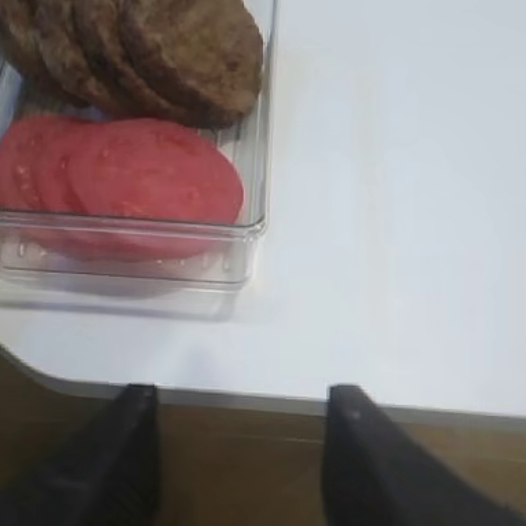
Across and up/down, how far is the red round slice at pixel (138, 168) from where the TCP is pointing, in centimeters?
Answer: Left: 4.8 cm; up: 1.5 cm.
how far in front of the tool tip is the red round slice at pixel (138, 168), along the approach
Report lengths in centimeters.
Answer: 21.3 cm.
